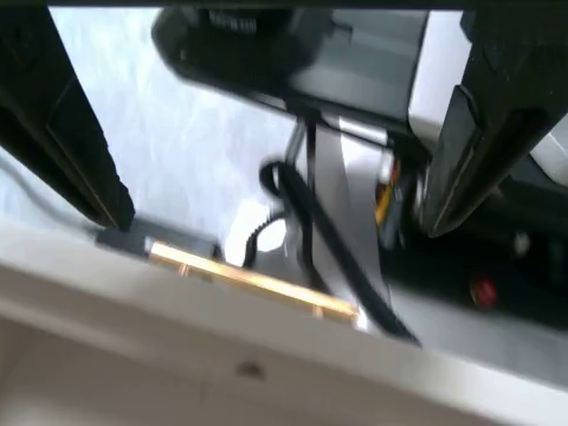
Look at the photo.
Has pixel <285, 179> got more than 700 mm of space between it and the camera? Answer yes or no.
no
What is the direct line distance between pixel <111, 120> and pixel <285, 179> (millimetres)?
Looks like 511 mm.
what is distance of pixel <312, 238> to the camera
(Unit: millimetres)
I'd say 487 mm.
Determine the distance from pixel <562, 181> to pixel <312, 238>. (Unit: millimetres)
I'd say 271 mm.
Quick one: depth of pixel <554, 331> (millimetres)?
Roughly 448 mm.
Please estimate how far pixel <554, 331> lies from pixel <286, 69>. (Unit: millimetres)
approx 437 mm
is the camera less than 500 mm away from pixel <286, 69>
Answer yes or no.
yes
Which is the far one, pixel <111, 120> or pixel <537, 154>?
That's pixel <111, 120>.
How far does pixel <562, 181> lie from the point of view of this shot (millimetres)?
Maybe 301 mm.
